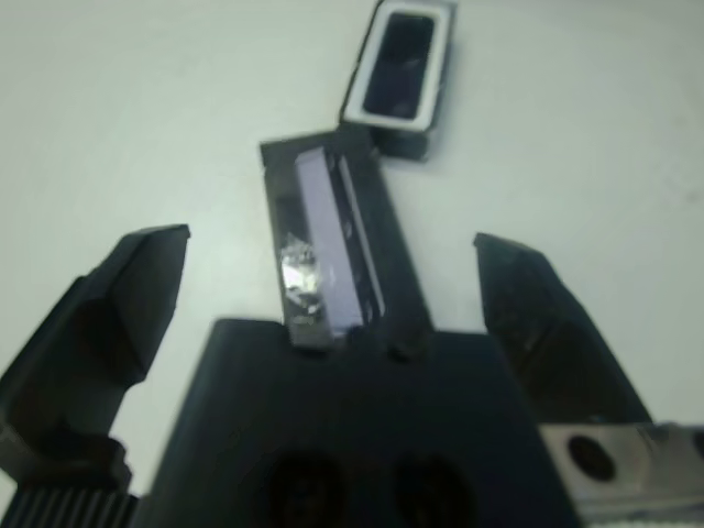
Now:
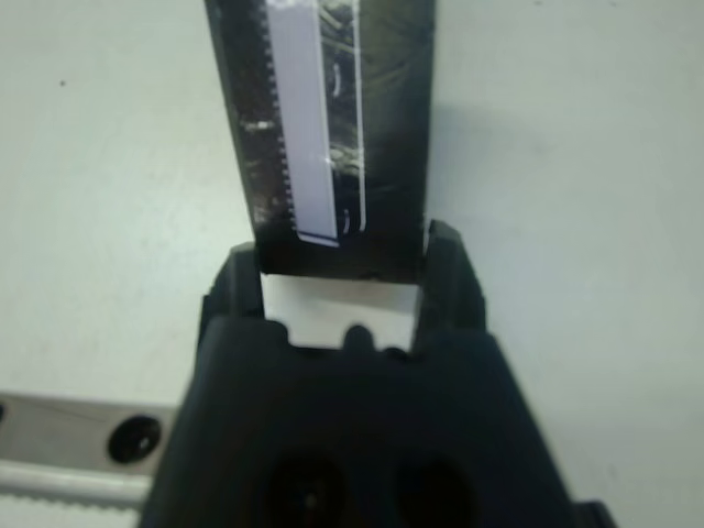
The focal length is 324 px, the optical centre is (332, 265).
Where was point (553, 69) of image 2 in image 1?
[557, 99]
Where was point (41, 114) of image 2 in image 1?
[166, 75]
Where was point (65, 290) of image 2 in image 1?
[155, 192]
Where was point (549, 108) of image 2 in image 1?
[551, 123]
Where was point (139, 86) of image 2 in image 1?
[244, 69]
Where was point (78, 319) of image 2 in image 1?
[160, 213]
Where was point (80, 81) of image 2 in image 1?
[201, 60]
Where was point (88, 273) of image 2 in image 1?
[177, 183]
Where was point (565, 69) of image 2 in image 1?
[567, 100]
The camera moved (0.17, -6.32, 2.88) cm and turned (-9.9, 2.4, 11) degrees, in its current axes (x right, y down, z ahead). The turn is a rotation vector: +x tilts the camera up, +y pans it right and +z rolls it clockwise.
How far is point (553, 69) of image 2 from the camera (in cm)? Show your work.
In image 1: (557, 99)
Lens distortion: small
With the camera's turn undone = (557, 99) rotated by (9.9, -2.4, -11) degrees = (520, -18)
Disparity in y = -18 - 69 = -87 px
Pixels from centre = -18 - 265 = -283 px
Depth = (focal length * move down - pixels from centre * move ahead) / disparity = (324 * (-6.32) - (-283) * 2.88) / (-87) = (-2047.68 - (-815.04)) / (-87) = -1232.64 / (-87) = 14.2 cm
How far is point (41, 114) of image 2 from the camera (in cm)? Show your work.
In image 1: (166, 75)
Lens distortion: small
With the camera's turn undone = (166, 75) rotated by (9.9, -2.4, -11) degrees = (82, 28)
Disparity in y = 28 - 114 = -86 px
Pixels from centre = 28 - 265 = -237 px
Depth = (focal length * move down - pixels from centre * move ahead) / disparity = (324 * (-6.32) - (-237) * 2.88) / (-86) = (-2047.68 - (-682.56)) / (-86) = -1365.12 / (-86) = 15.9 cm
